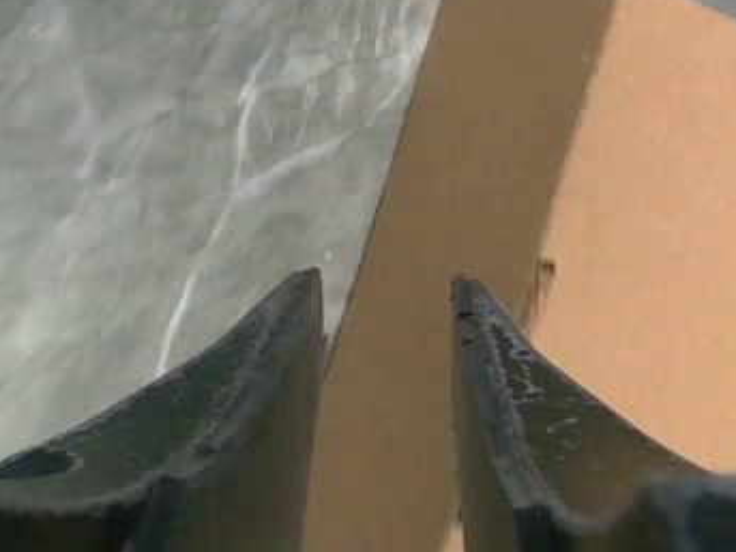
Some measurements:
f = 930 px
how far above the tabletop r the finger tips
0.079 m
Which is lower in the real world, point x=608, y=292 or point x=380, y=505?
point x=380, y=505
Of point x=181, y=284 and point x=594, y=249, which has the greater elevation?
point x=594, y=249
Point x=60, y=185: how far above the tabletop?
0.000 m
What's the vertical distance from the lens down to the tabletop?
0.197 m
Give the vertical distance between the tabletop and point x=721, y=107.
0.063 m
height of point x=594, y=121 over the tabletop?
0.061 m
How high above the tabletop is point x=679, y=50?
0.062 m
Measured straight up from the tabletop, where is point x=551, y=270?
0.062 m
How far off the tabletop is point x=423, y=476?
0.049 m
